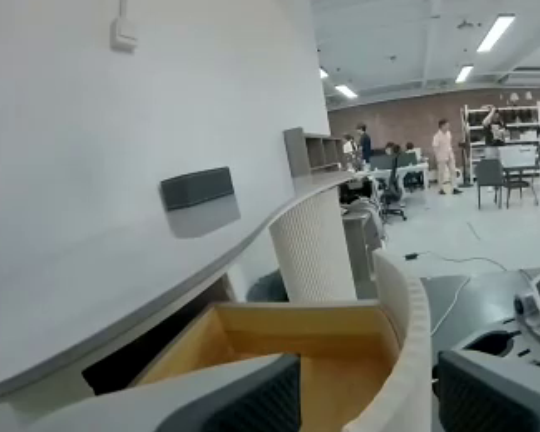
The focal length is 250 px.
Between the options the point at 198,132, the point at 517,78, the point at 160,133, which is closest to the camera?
the point at 160,133

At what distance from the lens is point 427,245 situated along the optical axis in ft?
7.745

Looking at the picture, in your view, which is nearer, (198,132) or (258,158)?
(198,132)

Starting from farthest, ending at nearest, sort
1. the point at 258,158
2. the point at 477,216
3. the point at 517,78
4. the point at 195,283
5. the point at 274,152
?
the point at 517,78, the point at 477,216, the point at 274,152, the point at 258,158, the point at 195,283

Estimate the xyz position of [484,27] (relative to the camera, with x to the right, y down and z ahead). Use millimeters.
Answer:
(2886, -3096, 2378)

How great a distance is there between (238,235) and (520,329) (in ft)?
1.027

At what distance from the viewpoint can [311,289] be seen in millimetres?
955

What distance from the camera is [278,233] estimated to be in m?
0.944

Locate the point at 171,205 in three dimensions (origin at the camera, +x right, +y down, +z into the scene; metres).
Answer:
(-0.319, -0.036, 0.865)

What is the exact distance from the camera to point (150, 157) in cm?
86.2

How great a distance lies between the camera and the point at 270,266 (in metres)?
1.360

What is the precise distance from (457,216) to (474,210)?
450 mm

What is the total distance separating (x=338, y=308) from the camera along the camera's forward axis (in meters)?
0.326

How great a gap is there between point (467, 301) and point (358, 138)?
4603 millimetres

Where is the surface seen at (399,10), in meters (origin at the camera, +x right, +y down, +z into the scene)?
(1.378, -2.731, 2.457)

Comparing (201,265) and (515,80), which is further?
(515,80)

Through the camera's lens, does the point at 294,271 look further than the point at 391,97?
No

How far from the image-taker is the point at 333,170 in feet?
6.754

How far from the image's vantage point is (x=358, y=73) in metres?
4.550

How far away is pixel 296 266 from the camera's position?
0.948 metres

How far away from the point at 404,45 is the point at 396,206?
283.8cm

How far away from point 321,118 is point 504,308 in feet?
6.899

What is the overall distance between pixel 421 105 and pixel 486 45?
2.154 meters
